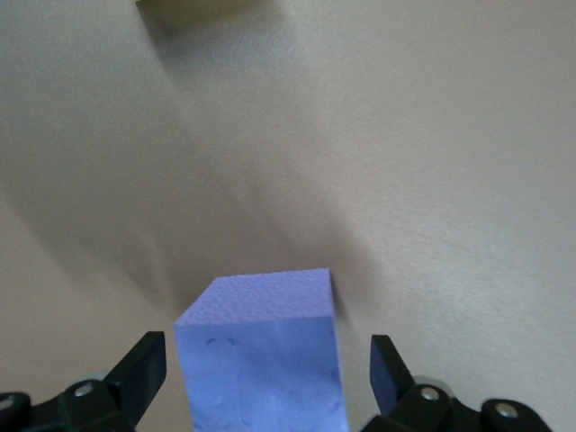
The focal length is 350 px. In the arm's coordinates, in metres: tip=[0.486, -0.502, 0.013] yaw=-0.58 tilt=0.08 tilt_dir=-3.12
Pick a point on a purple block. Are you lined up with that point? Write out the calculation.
Purple block: at (261, 355)
Going straight down, the gripper lands at: (268, 351)
Gap right in the picture ≈ 0.004 m
Gap up in the picture ≈ 0.022 m
Picture right, in the arm's axes = (cos(yaw), sin(yaw)) = (cos(-0.58), sin(-0.58)) = (0.836, -0.548)
Picture up, in the arm's axes = (-sin(yaw), cos(yaw)) = (0.548, 0.836)
Move = gap right · picture right + gap up · picture up = 0.004 · (0.836, -0.548) + 0.022 · (0.548, 0.836) = (0.015, 0.016) m
New position = tip + move = (0.486, -0.502) + (0.015, 0.016) = (0.501, -0.486) m
Distance to move = √(0.015² + 0.016²) = 0.022 m
Lined up (within 0.02 m)? 0.022 ≥ 0.02, so no
